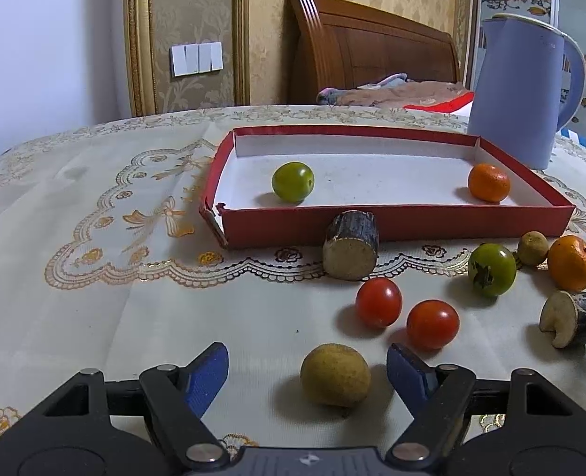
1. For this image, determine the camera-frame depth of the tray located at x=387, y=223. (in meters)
0.238
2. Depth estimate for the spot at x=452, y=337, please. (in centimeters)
16.5
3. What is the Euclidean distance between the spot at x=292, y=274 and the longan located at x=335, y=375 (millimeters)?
96
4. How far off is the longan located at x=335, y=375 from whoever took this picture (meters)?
0.132
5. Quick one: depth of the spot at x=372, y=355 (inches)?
6.6
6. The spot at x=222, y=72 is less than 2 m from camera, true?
yes
